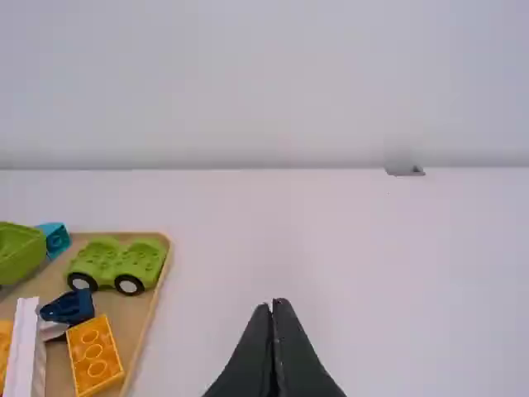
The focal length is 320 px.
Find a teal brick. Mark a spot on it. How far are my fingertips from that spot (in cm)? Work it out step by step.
Where the fingertips would meet: at (273, 318), depth ≈ 9.5 cm
Teal brick: at (54, 240), depth ≈ 36.7 cm
Ahead = object depth - fingertip depth = 36.7 - 9.5 = 27.2 cm
Right of the fingertips ≈ -25.0 cm
Down from the fingertips ≈ 1.0 cm
Total distance = √(ahead² + right² + down²) = √(27.2² + (-25.0)² + 1.0²) = 37.0 cm
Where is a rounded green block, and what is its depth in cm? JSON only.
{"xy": [21, 251], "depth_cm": 31.9}
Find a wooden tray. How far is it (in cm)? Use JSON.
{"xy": [124, 307], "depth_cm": 31.5}
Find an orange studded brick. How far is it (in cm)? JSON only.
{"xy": [96, 356], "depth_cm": 24.9}
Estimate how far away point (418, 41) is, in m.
0.49
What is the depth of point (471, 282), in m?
0.35
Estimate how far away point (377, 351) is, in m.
0.28
